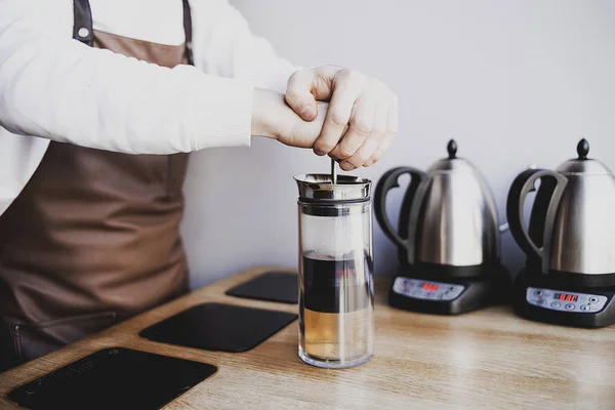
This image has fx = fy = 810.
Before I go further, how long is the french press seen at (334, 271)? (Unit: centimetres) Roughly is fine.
21
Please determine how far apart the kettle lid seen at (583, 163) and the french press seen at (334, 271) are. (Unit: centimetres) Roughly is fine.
37
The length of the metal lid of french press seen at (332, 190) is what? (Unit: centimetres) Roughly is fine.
8
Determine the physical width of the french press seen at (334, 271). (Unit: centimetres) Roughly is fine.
8
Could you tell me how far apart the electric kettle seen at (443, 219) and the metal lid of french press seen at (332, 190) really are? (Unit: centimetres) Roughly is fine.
27
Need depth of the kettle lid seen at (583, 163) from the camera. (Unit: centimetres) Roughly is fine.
102
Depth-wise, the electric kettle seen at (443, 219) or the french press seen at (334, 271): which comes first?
french press
